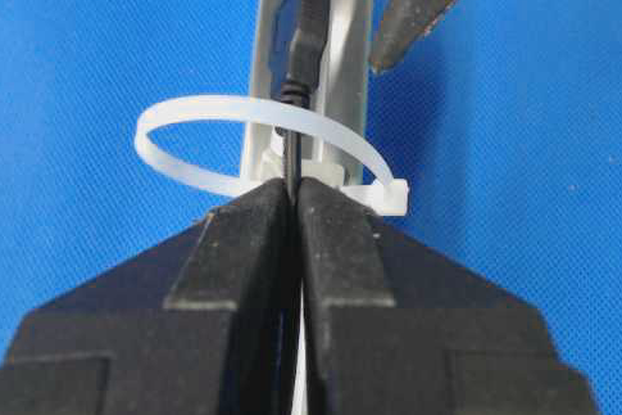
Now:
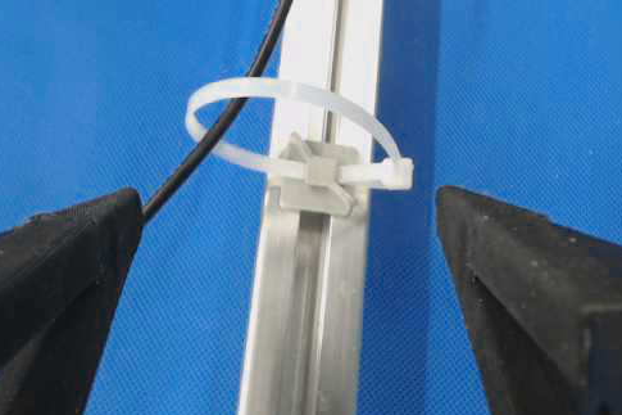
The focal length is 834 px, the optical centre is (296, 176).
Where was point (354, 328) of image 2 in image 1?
hidden
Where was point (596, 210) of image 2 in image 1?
[615, 227]
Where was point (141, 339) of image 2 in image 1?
hidden
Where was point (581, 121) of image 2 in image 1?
[597, 124]
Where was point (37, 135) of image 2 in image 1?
out of view
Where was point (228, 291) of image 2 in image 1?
hidden
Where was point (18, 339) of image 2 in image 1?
on the gripper
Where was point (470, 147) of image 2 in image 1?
[471, 155]
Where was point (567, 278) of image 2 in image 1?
on the gripper
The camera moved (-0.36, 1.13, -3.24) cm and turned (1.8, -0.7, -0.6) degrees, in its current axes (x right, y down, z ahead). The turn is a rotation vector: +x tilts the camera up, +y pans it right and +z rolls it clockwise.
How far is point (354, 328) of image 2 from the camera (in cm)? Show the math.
Match in image 1: hidden, so can't triangulate
Estimated depth: about 21.2 cm
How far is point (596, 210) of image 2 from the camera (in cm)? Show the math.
Match in image 1: (615, 227)
Lens distortion: small
Corrected for the turn = (615, 227) rotated by (-1.8, 0.7, 0.6) degrees = (627, 257)
Shift in y = 257 - 210 = 47 px
Pixels from centre = 257 - 176 = 81 px
Depth = (focal length * move down - pixels from centre * move ahead) / shift = (834 * 1.13 - 81 * (-3.24)) / 47 = (942.42 - (-262.44)) / 47 = 1204.86 / 47 = 25.6 cm
